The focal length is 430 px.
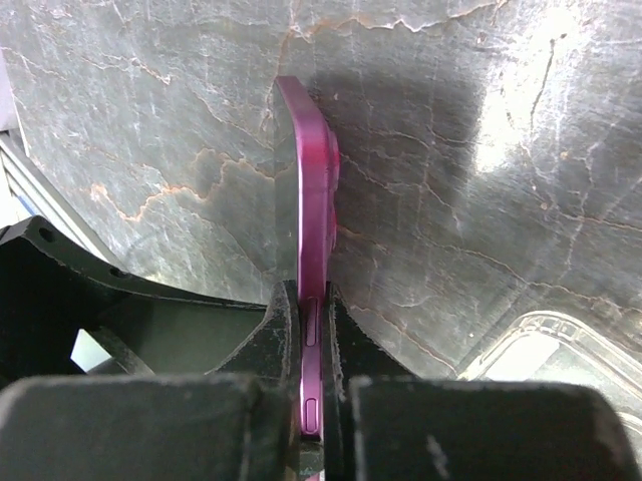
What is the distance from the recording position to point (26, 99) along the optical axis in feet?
1.156

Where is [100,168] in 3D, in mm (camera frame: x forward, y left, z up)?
(307, 157, 51)

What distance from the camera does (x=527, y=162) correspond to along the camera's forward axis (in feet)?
0.383

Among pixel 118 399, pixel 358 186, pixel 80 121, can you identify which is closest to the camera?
pixel 118 399

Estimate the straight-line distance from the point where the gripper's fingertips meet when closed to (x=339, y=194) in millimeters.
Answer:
40

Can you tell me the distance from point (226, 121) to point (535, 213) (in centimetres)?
13.4

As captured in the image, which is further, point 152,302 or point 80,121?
point 80,121

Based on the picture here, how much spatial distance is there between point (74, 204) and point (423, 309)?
340 mm

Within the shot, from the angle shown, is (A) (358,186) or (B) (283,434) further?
(A) (358,186)

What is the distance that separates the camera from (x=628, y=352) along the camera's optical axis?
0.118m

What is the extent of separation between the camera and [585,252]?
0.379 ft

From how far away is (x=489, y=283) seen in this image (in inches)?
5.47

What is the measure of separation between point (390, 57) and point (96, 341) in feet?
0.545

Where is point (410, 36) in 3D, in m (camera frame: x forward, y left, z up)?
(0.124, -0.026, 0.059)

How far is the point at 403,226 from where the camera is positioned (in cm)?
15.2

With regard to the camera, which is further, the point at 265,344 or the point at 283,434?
the point at 265,344

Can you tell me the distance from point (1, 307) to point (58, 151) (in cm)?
24.2

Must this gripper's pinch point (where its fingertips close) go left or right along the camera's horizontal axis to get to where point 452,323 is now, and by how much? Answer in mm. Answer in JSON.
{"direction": "right", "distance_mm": 50}

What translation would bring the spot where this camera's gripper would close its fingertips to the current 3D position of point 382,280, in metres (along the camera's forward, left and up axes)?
(0.020, -0.027, 0.002)

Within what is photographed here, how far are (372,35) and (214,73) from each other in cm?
8.3

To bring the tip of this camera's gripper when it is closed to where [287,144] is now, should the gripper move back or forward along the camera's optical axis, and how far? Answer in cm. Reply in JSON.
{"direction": "forward", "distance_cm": 2.4}

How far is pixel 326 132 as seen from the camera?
9.9cm

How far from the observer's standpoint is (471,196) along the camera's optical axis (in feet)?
0.429

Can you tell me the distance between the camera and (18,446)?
31 mm

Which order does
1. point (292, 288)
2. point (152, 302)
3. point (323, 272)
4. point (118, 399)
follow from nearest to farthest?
point (118, 399) < point (323, 272) < point (292, 288) < point (152, 302)

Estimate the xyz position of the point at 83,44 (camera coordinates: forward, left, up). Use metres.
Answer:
(0.252, 0.140, 0.116)

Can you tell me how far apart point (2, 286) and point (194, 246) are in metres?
0.112
